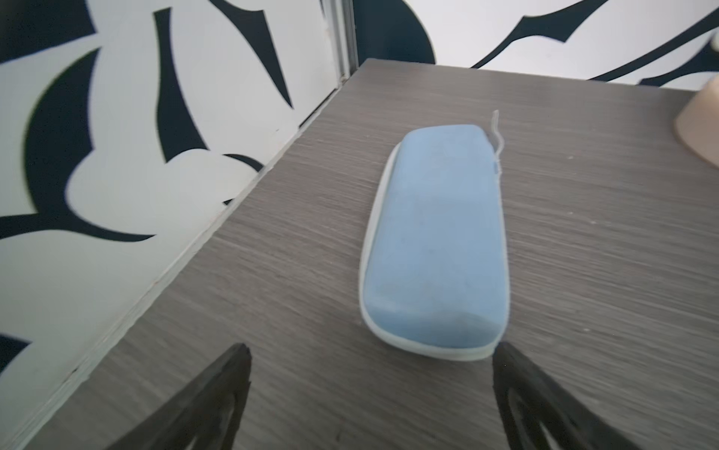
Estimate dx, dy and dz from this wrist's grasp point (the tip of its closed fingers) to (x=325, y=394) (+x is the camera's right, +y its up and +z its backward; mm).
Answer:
(-20, -36, -40)

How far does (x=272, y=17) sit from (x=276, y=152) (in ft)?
0.474

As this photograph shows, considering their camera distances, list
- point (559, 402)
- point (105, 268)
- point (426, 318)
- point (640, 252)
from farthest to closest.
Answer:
point (105, 268) > point (640, 252) > point (426, 318) > point (559, 402)

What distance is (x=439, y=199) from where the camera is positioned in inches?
6.47

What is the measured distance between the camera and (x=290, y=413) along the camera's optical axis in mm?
130

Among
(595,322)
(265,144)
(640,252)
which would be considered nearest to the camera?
(595,322)

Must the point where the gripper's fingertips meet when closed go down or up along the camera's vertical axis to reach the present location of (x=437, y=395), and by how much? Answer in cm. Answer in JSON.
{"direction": "down", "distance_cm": 3.5}

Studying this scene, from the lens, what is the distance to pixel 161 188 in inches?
8.90

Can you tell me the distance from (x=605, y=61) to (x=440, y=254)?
0.379m

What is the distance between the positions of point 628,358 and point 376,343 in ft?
0.442

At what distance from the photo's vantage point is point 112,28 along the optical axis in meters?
0.175

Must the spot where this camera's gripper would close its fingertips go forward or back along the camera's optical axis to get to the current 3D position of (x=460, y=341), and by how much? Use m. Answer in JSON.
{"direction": "forward", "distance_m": 0.024}

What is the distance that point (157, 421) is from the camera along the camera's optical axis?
0.059 metres

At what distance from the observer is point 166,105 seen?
0.705 feet

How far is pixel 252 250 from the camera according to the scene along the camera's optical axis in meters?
0.197

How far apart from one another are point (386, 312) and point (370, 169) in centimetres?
15.0

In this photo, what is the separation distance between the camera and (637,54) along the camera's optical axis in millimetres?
303

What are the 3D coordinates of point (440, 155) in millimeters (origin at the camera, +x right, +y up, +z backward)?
(58, 45, -191)

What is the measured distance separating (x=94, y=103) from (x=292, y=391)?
22.4cm

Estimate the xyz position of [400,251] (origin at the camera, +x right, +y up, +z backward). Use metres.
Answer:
(0.021, -0.017, -0.143)

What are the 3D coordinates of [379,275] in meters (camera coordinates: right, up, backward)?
(0.009, -0.028, -0.135)

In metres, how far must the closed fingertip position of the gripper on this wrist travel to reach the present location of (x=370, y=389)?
0.052

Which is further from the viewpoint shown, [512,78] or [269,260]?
[512,78]

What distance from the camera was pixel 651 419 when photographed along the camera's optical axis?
11.9 cm

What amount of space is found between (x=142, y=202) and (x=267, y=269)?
0.434 ft

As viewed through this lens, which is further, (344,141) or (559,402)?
(344,141)
